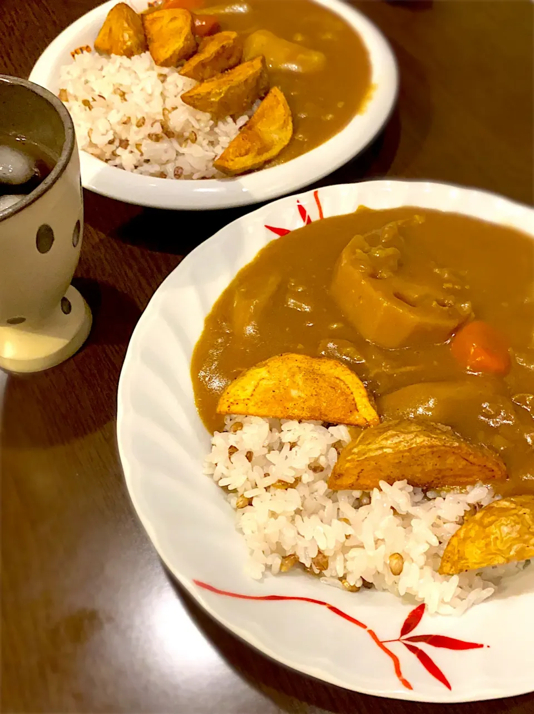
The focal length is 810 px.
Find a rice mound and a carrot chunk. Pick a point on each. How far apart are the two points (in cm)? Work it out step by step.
Rice mound: pixel (341, 515), depth ≈ 37.0 cm
Carrot chunk: pixel (480, 349), depth ≈ 38.6 cm
Offset across the image ≈ 10.1 cm
Depth offset = 38.6 − 37.0 = 1.6 cm
Total distance = √(offset across the image² + depth offset²) = √(10.1² + 1.6²) = 10.2 cm
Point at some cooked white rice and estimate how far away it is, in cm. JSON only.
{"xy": [142, 116], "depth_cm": 52.2}
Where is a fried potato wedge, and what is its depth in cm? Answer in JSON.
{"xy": [414, 458], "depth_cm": 34.3}
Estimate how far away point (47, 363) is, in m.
0.41
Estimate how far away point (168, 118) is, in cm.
52.3
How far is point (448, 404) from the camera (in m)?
0.37
